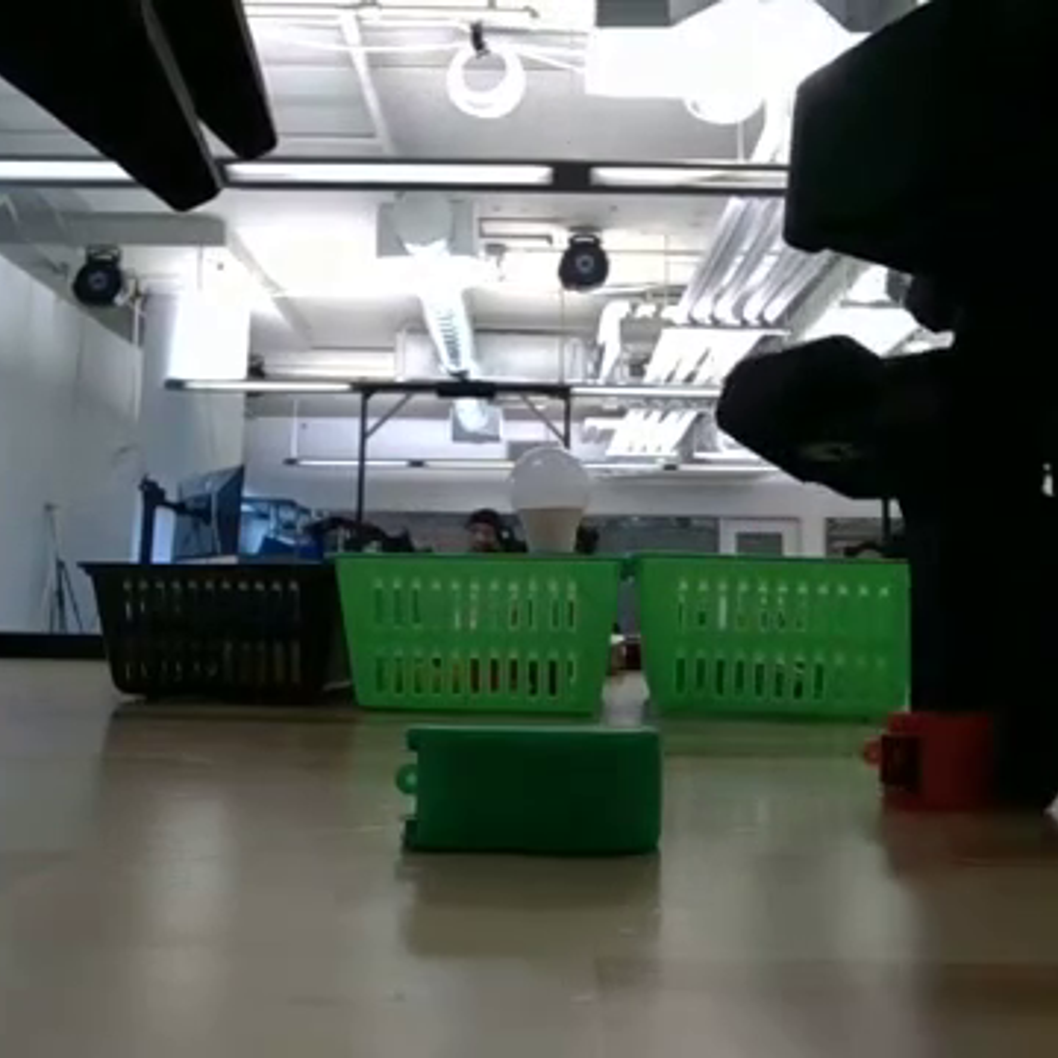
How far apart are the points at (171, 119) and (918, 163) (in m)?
0.142
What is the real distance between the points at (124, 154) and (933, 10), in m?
0.155
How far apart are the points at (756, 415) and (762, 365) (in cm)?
1.5
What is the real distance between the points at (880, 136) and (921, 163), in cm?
1.2
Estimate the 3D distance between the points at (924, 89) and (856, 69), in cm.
1.9
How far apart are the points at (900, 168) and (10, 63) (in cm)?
16.5
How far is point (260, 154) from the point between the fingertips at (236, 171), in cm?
2.8
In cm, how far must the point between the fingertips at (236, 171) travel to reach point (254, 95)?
3.2
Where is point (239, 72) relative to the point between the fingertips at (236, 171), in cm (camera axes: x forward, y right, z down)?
1.5, -0.4, -3.2
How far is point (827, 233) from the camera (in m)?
0.195
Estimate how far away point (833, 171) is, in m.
0.179
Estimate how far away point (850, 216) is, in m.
0.185
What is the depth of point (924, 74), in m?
0.162
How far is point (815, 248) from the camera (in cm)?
19.8
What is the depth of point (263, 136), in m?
0.255
